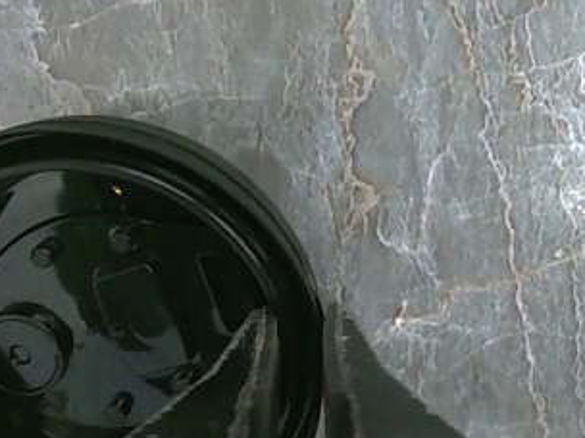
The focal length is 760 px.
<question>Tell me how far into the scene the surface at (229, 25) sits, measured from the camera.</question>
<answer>Roughly 152 millimetres from the viewpoint.</answer>
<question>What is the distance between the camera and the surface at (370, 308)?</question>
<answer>Estimated at 160 millimetres.</answer>
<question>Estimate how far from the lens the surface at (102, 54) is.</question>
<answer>Roughly 161 millimetres.</answer>
